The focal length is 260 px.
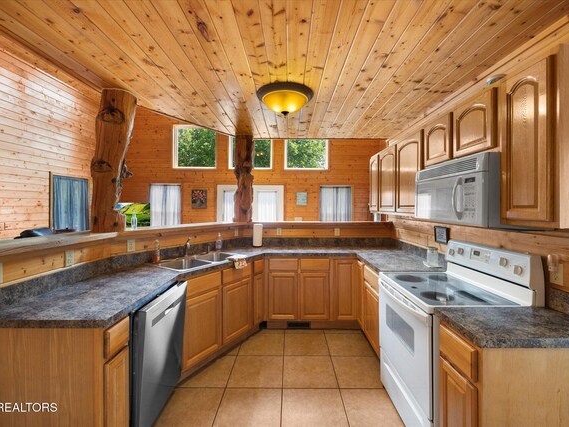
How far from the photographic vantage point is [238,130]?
3.27 metres

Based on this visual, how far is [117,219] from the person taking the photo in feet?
6.72

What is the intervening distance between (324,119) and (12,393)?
118 inches

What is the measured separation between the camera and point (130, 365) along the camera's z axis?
1422 mm

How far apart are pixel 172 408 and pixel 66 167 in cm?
468

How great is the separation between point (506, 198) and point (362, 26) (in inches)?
45.1

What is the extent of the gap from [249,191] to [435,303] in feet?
8.29

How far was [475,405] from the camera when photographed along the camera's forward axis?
43.1 inches

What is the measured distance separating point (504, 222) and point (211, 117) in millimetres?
2623

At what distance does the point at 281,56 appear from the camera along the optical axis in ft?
5.38

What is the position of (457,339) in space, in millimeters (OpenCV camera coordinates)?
(799, 581, 1195)

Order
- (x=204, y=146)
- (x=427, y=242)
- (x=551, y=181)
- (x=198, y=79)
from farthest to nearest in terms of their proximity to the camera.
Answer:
(x=204, y=146) > (x=427, y=242) > (x=198, y=79) > (x=551, y=181)

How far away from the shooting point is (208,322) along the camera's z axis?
2.24 meters

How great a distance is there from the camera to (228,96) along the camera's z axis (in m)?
2.25

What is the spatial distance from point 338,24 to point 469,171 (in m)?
1.06

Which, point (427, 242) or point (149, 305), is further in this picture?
point (427, 242)

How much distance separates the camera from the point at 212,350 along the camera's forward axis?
2.29m

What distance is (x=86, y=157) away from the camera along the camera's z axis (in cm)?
515

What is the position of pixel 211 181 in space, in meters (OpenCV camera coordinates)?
(-1.83, -0.80, 6.57)

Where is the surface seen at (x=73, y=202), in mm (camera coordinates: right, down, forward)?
(-3872, -203, 4834)

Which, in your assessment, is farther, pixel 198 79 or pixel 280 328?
pixel 280 328

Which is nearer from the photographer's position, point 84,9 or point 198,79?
point 84,9

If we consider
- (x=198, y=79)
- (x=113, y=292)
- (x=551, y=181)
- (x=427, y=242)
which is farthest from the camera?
(x=427, y=242)
